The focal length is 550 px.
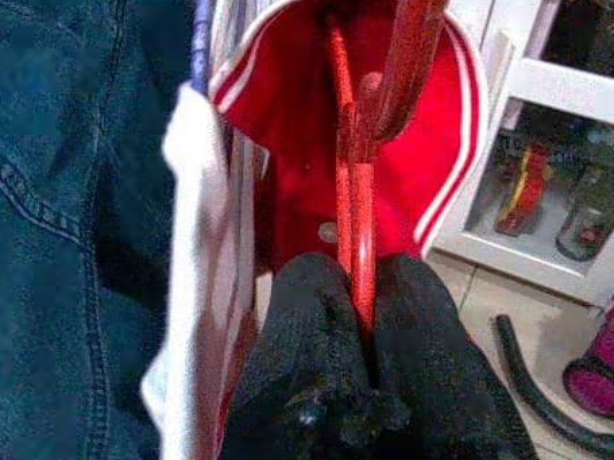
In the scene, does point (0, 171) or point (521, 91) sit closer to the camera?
point (0, 171)

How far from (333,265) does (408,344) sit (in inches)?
0.81

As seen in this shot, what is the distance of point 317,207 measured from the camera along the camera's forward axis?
7.13 inches

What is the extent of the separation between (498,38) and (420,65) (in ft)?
2.754

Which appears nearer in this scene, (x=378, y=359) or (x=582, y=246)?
(x=378, y=359)

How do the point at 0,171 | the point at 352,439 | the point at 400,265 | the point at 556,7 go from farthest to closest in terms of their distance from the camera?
the point at 556,7 → the point at 0,171 → the point at 400,265 → the point at 352,439

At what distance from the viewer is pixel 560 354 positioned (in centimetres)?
102.2

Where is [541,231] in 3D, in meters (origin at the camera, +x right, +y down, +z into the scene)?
(0.485, 0.003, 1.106)

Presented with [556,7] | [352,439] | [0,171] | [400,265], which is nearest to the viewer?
[352,439]

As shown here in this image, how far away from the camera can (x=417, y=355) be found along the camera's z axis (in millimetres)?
68

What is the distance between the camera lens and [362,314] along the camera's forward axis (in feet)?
0.260

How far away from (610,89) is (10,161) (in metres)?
0.841

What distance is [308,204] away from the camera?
182mm

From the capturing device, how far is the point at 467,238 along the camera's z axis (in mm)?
1104

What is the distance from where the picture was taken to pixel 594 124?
2.906 ft

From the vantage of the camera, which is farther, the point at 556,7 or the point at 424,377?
the point at 556,7

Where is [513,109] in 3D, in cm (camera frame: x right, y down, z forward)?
(35.0, -20.4, 91.1)

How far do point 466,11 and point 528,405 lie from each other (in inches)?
26.72

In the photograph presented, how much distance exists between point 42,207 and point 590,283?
105.6cm

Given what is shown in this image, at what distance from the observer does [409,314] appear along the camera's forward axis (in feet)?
0.244

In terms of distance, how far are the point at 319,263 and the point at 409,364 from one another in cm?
2.4

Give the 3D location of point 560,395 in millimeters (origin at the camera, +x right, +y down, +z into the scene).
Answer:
(462, 302, 969)

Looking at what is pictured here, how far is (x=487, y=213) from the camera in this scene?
3.698 ft
